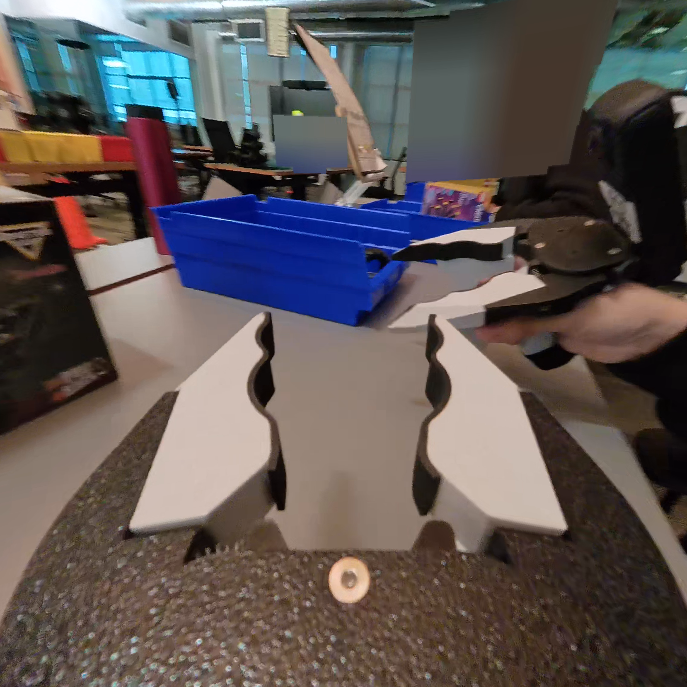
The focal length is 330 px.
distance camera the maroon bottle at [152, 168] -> About 54.0 centimeters
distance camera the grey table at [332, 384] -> About 29.9 centimeters
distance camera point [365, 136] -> About 120.4 centimeters
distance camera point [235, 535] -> About 6.7 centimeters
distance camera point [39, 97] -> About 183.3 centimeters
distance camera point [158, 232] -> About 58.3 centimeters
